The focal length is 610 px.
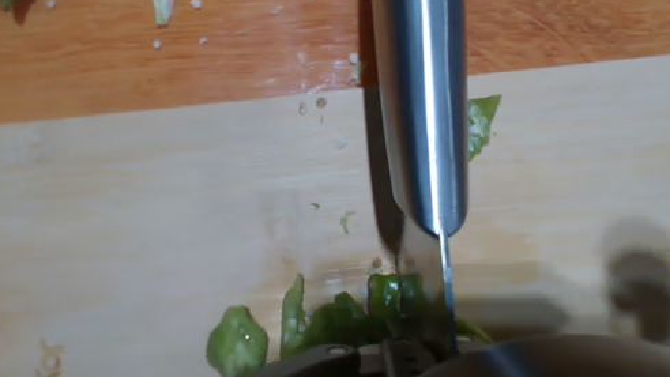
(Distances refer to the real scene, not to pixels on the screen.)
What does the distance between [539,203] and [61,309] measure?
0.187m

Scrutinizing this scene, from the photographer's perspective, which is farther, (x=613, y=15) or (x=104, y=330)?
(x=613, y=15)

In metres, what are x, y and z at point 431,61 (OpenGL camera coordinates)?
(0.025, 0.033, -0.160)

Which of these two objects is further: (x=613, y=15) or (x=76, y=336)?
(x=613, y=15)

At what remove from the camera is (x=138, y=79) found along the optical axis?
0.844 ft

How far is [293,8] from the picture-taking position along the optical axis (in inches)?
10.25

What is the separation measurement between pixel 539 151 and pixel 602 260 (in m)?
0.047

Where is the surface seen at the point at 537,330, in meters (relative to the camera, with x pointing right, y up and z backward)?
(0.075, -0.053, -0.235)

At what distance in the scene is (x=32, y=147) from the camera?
9.32 inches

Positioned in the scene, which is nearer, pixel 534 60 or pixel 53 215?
pixel 53 215

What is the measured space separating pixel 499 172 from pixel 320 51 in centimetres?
8.8

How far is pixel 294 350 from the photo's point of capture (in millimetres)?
230

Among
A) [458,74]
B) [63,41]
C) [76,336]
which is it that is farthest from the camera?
[63,41]

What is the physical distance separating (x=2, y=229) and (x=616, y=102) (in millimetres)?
242

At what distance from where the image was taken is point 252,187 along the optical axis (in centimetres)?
23.7

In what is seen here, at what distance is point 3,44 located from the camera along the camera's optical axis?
10.15 inches

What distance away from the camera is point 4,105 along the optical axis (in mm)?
256

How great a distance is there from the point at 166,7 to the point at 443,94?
0.491ft

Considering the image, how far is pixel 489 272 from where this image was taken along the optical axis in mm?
236

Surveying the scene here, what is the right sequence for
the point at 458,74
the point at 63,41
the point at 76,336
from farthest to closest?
the point at 63,41
the point at 76,336
the point at 458,74

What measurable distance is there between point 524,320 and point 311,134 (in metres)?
0.107

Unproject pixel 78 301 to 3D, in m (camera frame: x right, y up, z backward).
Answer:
(-0.098, -0.043, -0.232)

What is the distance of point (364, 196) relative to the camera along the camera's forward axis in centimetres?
23.7
